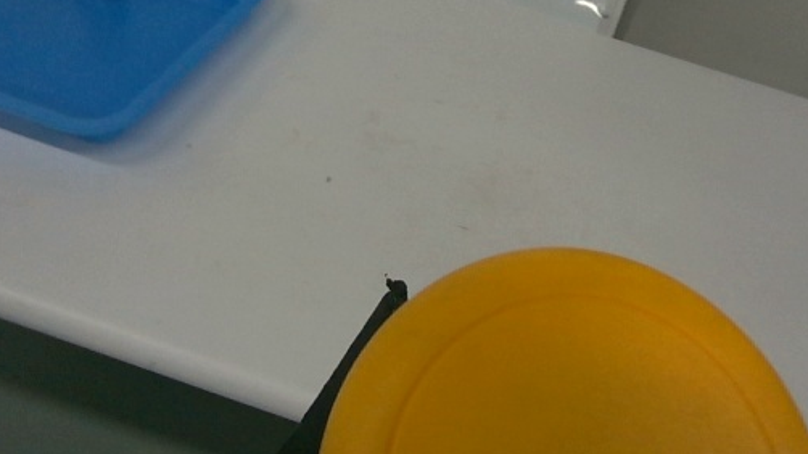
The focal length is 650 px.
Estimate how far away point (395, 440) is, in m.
0.067
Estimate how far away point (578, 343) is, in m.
0.070
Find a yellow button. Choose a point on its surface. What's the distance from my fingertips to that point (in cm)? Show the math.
Where the fingertips would meet: at (494, 315), depth ≈ 10.1 cm
Yellow button: at (575, 404), depth ≈ 6.6 cm
Forward = object depth - fingertip depth = 6.6 - 10.1 = -3.5 cm
Right of the fingertips ≈ 0.5 cm
Down from the fingertips ≈ 0.1 cm
Total distance = √(forward² + right² + down²) = √((-3.5)² + 0.5² + 0.1²) = 3.5 cm
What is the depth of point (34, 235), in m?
0.377
